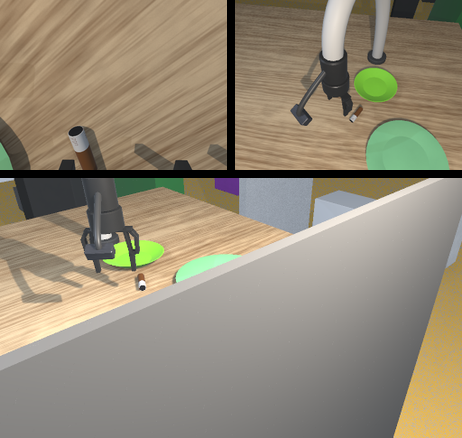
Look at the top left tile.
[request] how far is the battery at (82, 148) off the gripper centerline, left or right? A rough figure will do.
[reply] Taken left-right from the claw, the battery at (82, 148) is located 4 cm to the left.
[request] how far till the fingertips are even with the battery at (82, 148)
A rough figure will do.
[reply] For the fingertips to be even with the battery at (82, 148), the arm must advance 5 cm.
